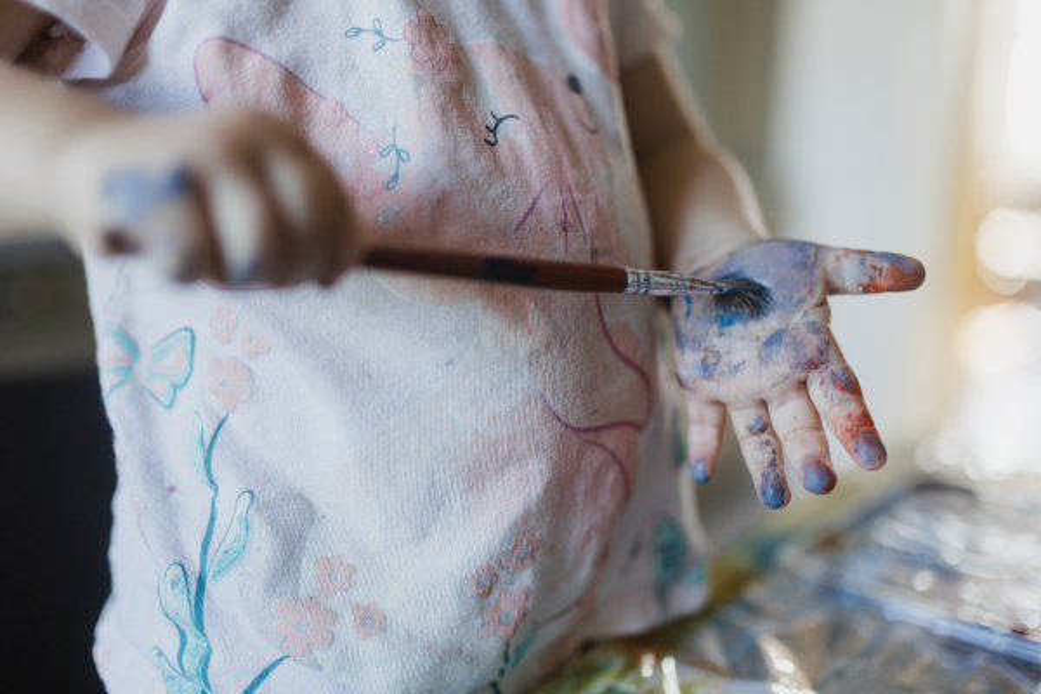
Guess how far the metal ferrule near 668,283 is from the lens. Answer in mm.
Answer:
About 318 mm.
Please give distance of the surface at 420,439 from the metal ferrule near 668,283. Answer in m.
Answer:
Just about 0.105 m.
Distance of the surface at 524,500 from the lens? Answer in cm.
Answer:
The camera is 30.5 cm from the surface at 524,500.
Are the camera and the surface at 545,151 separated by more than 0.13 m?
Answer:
Yep.
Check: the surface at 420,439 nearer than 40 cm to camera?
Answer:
Yep.
